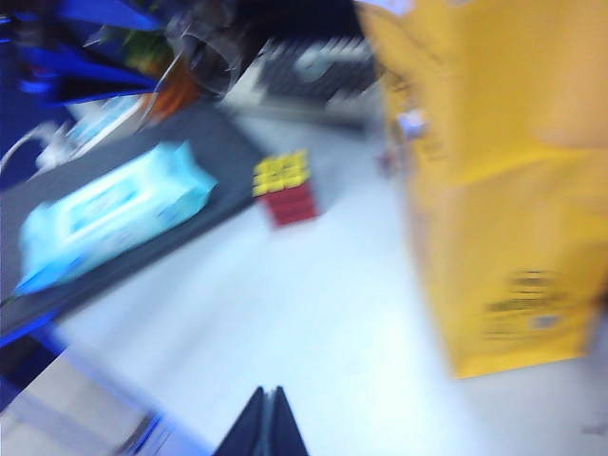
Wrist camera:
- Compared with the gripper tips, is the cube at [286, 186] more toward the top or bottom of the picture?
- Top.
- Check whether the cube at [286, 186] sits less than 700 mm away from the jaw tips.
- Yes.
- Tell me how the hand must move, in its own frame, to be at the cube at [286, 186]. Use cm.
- Left 2.3 cm, down 12.4 cm, forward 35.6 cm.
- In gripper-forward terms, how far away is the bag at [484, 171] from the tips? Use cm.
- 11.7 cm.
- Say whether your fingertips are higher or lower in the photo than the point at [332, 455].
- Higher.
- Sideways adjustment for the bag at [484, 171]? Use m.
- Right 0.085 m.
